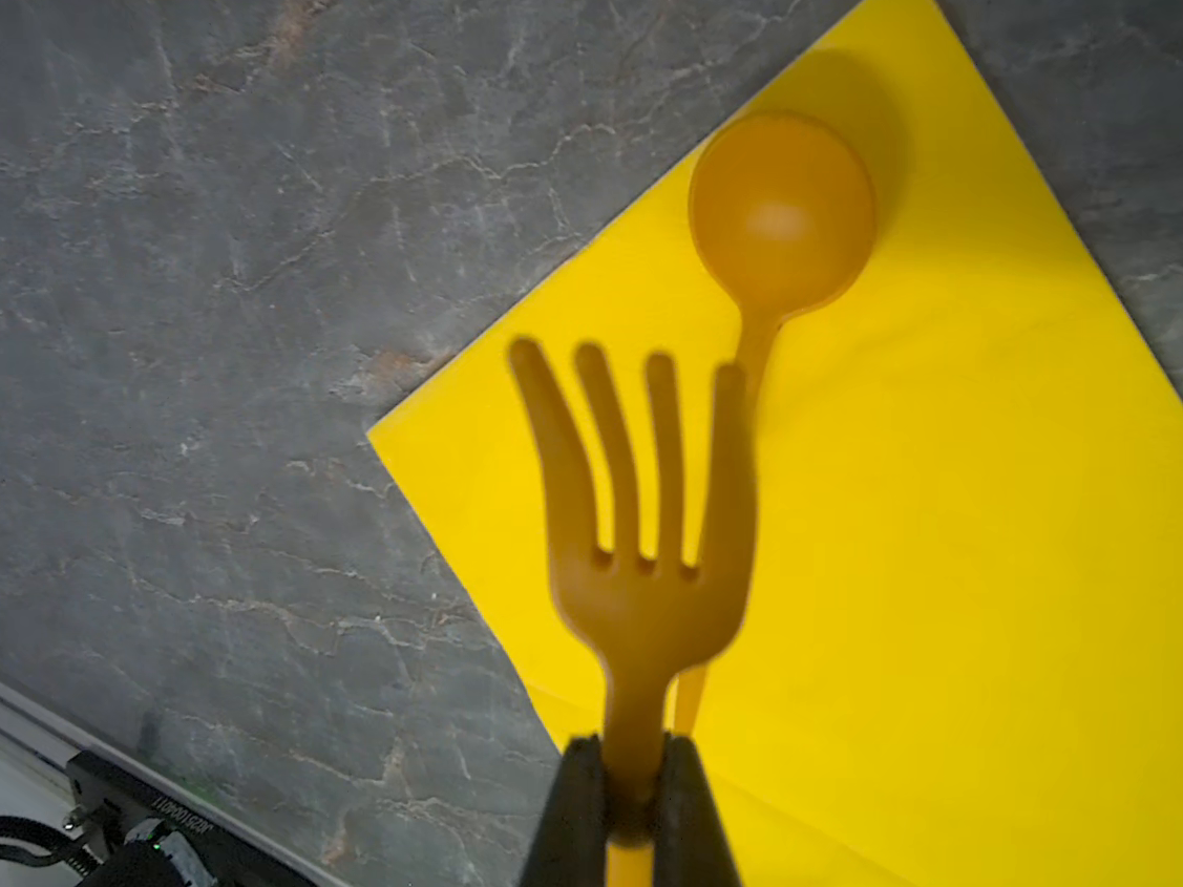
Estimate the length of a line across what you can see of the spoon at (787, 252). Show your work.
Actual size ≈ 3.7 cm
Opposite edges: (712, 276), (876, 225)
Size in the image = √((876 - 712)² + (276 - 225)²) = 172 px
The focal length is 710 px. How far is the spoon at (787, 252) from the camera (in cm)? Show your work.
Depth = focal length × actual size / size in the image = 710 × 3.7 / 172 = 15.3 cm
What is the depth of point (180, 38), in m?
0.238
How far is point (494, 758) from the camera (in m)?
0.263
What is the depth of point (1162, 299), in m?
0.139
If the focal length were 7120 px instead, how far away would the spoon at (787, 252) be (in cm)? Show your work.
Depth = focal length × actual size / size in the image = 7120 × 3.7 / 172 = 153.2 cm
